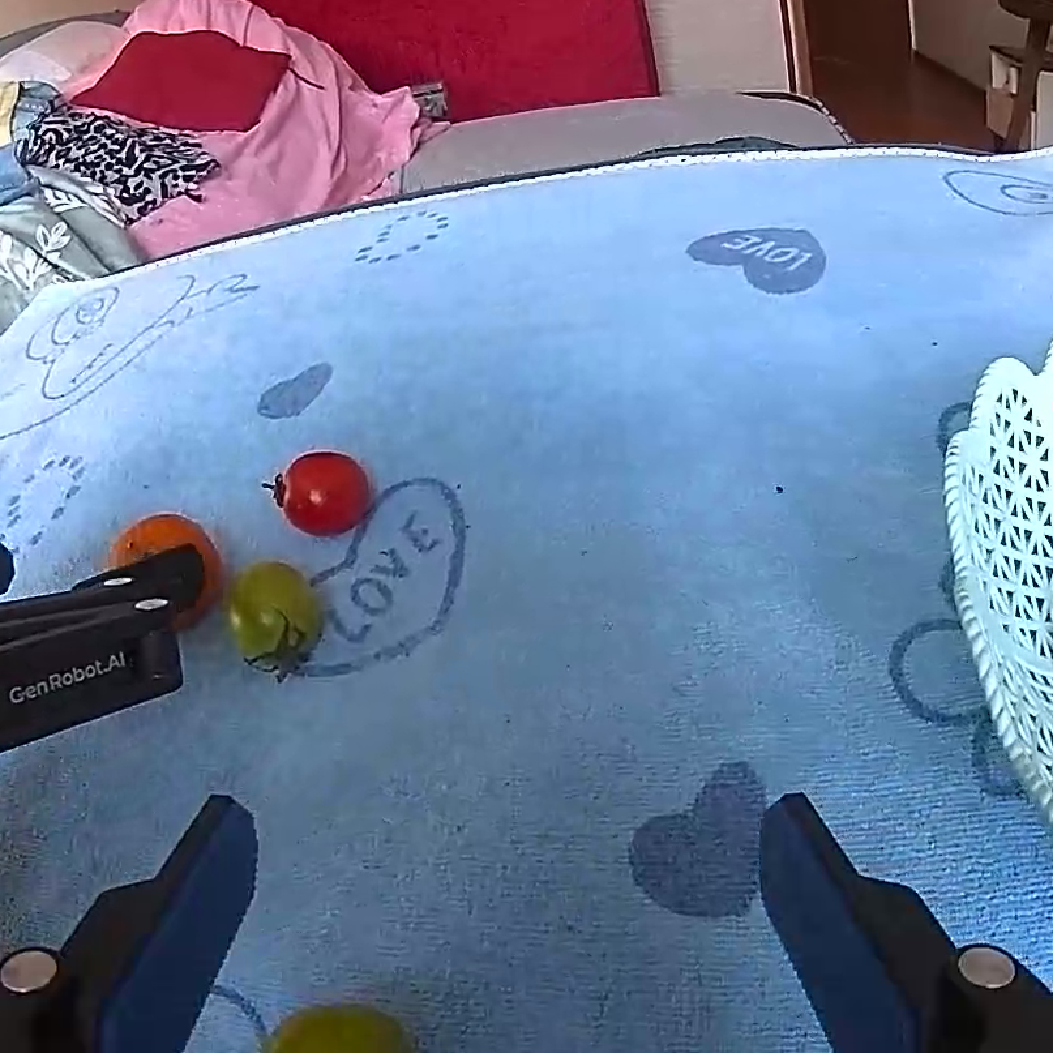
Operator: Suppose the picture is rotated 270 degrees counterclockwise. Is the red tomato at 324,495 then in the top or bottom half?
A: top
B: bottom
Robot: A
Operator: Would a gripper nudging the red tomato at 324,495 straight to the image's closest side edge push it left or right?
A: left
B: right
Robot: A
